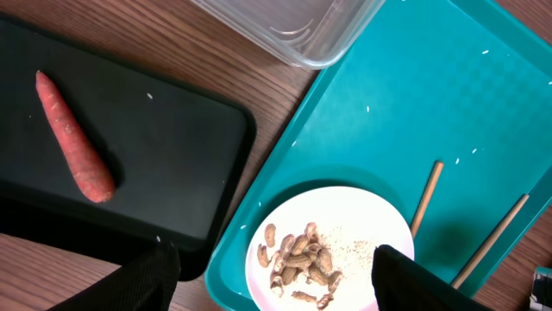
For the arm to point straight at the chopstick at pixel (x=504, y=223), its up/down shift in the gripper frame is 14.4cm down.
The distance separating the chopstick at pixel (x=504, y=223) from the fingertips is 36.1cm.
